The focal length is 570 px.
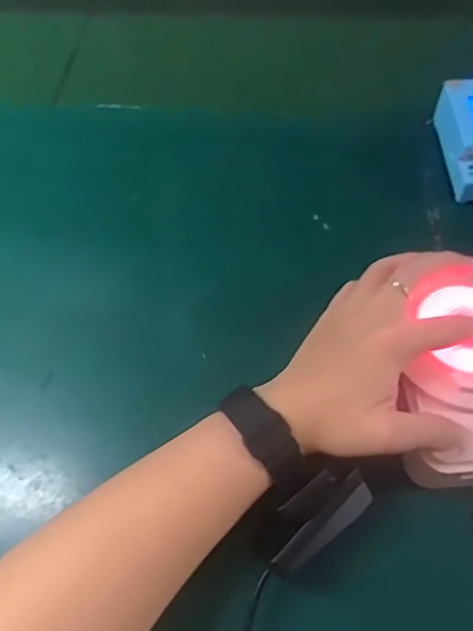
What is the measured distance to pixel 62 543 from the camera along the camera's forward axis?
32.3cm

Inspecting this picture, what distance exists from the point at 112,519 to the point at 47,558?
0.04 meters

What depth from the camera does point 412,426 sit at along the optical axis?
1.020ft

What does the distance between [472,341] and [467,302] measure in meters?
0.03

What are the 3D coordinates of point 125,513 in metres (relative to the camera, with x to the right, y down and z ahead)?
(-0.061, 0.108, 0.330)

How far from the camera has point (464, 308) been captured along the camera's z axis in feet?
1.17

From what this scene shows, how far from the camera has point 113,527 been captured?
0.33 m

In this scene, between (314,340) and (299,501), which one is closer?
(299,501)

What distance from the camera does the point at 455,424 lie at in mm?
324

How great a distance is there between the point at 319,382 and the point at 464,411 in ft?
0.28

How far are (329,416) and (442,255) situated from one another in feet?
0.42

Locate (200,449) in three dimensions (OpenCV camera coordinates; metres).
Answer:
(-0.020, 0.074, 0.333)

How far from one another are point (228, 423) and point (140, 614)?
0.11 metres

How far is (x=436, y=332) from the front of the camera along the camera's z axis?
33.4cm

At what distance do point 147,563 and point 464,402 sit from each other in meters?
0.20

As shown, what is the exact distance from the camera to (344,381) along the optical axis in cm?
31.8

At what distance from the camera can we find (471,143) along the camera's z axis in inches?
16.83

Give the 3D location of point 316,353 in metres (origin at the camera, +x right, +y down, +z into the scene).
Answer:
(0.047, 0.021, 0.339)

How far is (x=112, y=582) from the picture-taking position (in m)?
0.32
